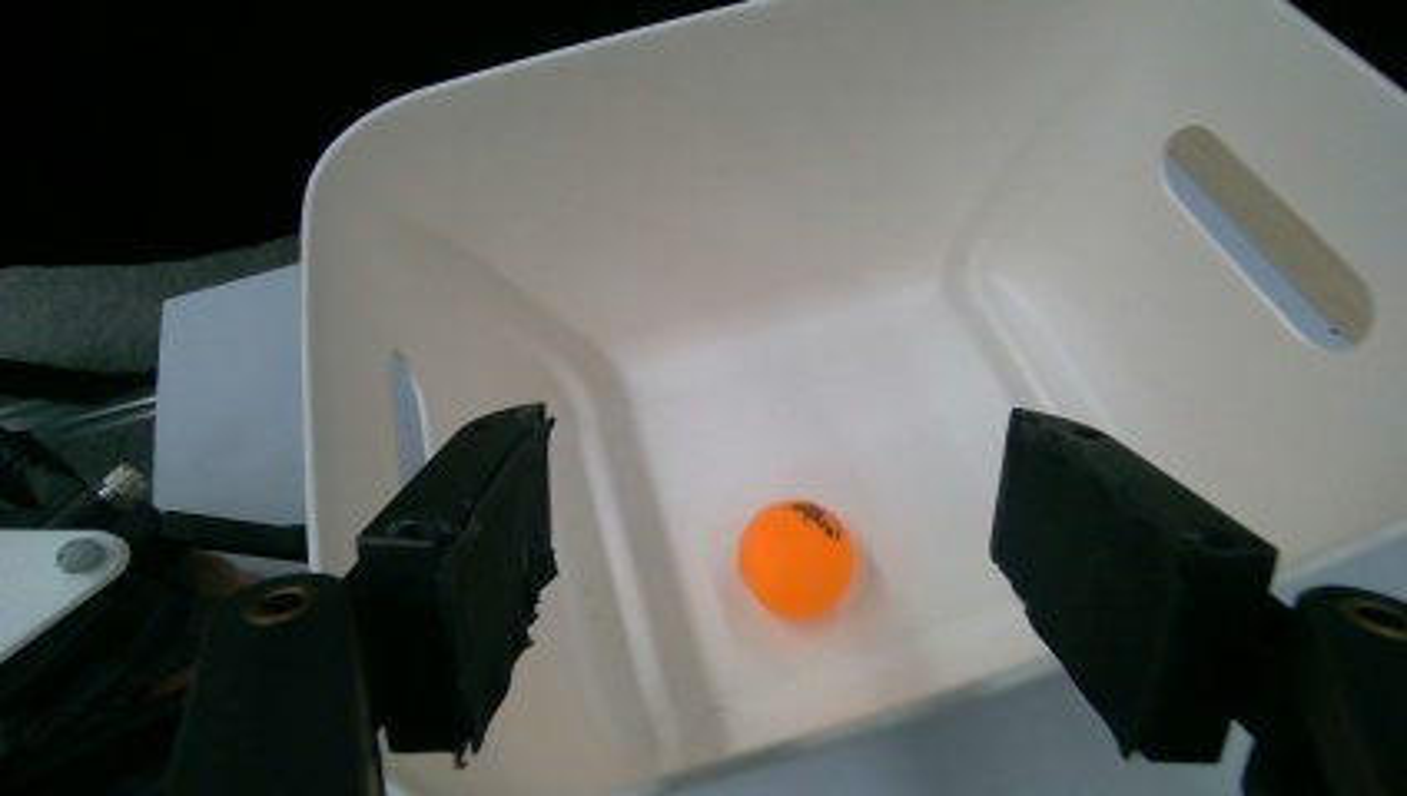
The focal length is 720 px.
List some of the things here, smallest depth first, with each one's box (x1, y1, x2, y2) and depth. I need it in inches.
1. orange ping pong ball: [737, 501, 856, 620]; 10.1 in
2. white plastic bin: [305, 0, 1407, 793]; 11.1 in

